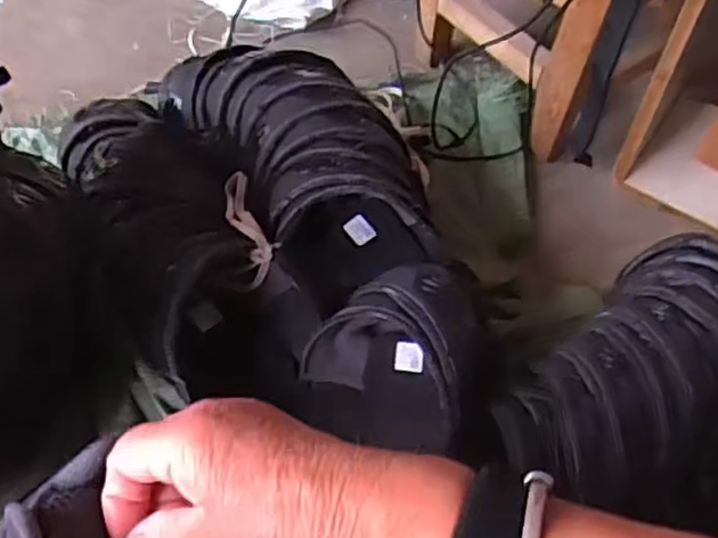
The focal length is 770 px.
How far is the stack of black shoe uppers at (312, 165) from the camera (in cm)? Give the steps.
Endpoints: (230, 48), (393, 267)
True size ≈ 30.0 cm
Apparent size = √((393 − 230)² + (267 − 48)²) = 273 px
Depth = focal length × true size / apparent size = 770 × 30.0 / 273 = 84.6 cm
